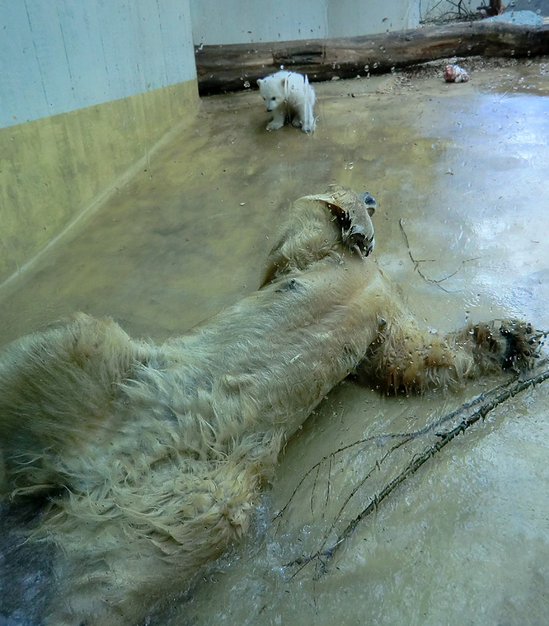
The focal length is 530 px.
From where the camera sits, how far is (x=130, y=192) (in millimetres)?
4062

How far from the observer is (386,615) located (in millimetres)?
1413

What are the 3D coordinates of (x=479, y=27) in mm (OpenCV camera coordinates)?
(2495, -3478, 6457)

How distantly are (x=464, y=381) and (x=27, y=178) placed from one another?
105 inches

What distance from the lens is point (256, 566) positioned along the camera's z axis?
1565 millimetres

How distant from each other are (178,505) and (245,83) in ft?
18.1

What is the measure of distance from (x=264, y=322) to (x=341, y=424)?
1.65 feet

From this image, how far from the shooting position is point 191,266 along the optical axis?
3.28m

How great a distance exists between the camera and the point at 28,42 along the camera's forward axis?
3.05m

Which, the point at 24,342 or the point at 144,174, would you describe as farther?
the point at 144,174

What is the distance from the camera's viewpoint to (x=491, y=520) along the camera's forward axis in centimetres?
161

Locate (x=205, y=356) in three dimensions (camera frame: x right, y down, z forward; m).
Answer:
(-0.25, 0.16, 1.94)

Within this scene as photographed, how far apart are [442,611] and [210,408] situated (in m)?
0.89

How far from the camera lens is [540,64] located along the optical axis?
6039mm

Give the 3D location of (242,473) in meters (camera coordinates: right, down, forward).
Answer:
(-0.10, 0.52, 1.71)

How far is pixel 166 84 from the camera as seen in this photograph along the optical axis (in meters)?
4.89

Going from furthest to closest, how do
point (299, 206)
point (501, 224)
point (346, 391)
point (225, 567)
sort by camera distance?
point (501, 224) → point (299, 206) → point (346, 391) → point (225, 567)

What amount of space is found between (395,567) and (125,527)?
78 cm

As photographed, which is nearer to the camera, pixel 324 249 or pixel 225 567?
pixel 225 567

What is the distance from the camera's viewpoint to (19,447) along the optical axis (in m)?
1.65

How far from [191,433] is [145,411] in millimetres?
175

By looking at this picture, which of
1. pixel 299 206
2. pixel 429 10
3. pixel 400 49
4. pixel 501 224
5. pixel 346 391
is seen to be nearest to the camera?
pixel 346 391

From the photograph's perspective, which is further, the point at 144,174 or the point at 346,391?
the point at 144,174
